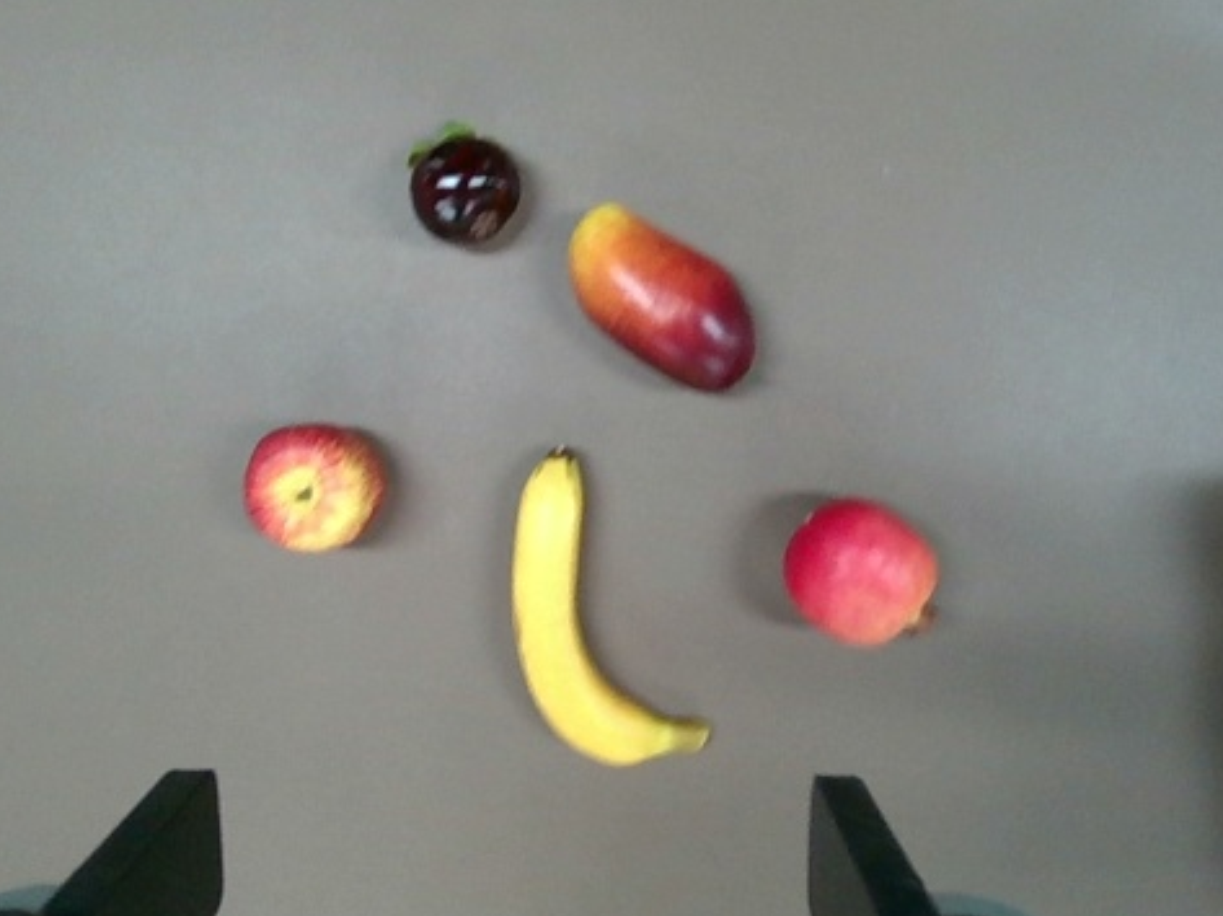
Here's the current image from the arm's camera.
From the camera's view, does the banana sit to the right or to the left of the apple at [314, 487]?

Right.

From this view, does the apple appear narrower than 3.1 centimeters?

Nope.

The banana remains still. In the picture, must the apple travel down or up to get to it?

Down.

